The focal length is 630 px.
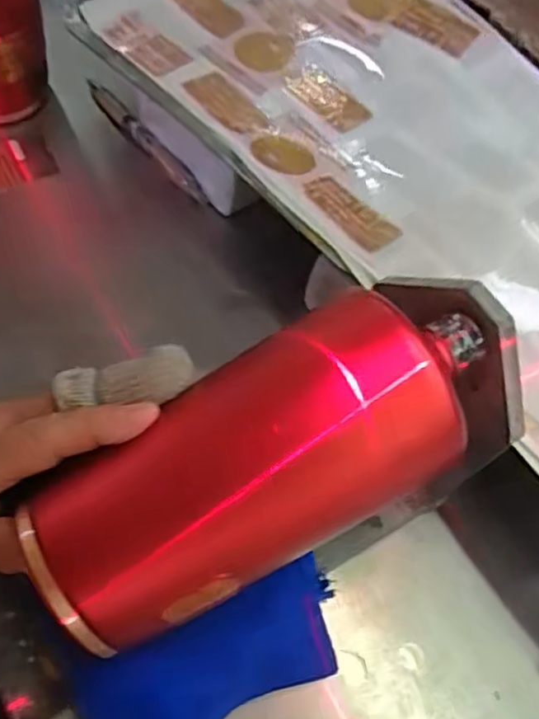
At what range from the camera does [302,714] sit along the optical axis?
0.946 feet

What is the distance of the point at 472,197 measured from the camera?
0.394 metres

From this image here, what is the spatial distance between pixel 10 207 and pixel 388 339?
0.314 m

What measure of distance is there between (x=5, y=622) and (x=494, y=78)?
1.396ft

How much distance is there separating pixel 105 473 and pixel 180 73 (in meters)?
0.297

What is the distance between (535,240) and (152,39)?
10.68 inches

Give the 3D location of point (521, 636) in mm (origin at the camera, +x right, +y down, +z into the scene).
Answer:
(135, 154, 335)

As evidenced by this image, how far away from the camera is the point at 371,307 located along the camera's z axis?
0.249m

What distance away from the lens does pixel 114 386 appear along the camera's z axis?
0.248 meters

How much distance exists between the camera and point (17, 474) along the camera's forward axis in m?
0.237

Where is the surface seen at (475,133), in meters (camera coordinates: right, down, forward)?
(0.121, -0.129, 0.420)

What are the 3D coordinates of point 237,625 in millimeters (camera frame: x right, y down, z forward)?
(-15, 121, 265)

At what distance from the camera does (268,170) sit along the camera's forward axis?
385mm

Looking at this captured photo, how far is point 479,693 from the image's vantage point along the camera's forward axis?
1.013ft

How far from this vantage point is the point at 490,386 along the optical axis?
0.281 meters

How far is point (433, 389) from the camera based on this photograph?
23.3 centimetres
